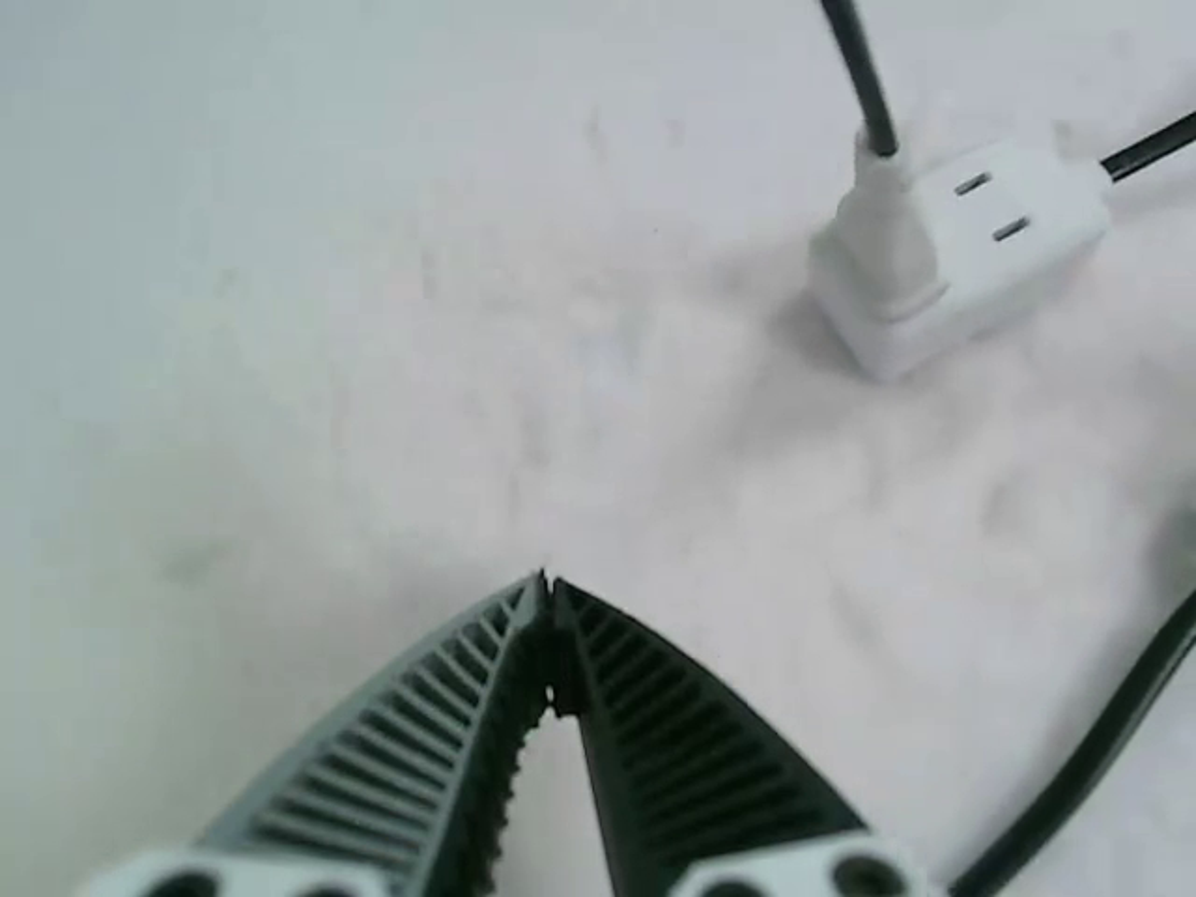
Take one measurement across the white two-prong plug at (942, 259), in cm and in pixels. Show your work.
True size: about 4.8 cm
Edge pixels: (812, 257), (1077, 263)
Apparent size = sqrt((1077 - 812)^2 + (263 - 257)^2) = 265 px
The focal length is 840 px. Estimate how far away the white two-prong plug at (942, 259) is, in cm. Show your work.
Depth = focal length * true size / apparent size = 840 * 4.8 / 265 = 15.2 cm
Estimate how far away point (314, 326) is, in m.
0.205
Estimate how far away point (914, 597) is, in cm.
15.3
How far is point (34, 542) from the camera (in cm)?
19.9
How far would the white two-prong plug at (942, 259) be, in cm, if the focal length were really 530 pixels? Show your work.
Depth = focal length * true size / apparent size = 530 * 4.8 / 265 = 9.6 cm
